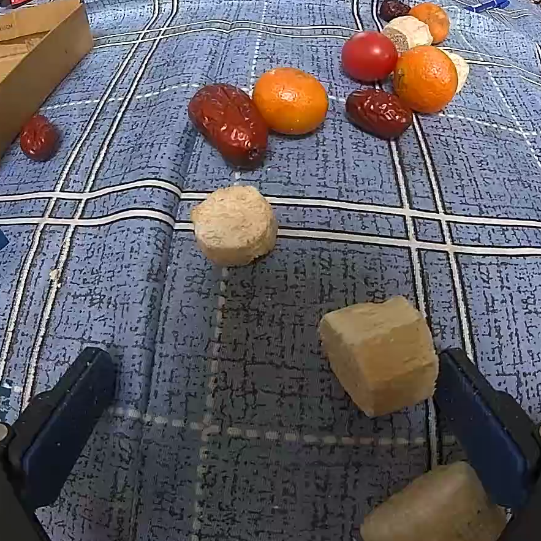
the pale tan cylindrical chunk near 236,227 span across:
2.7 cm
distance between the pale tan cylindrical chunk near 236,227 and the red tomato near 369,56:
12.3 cm
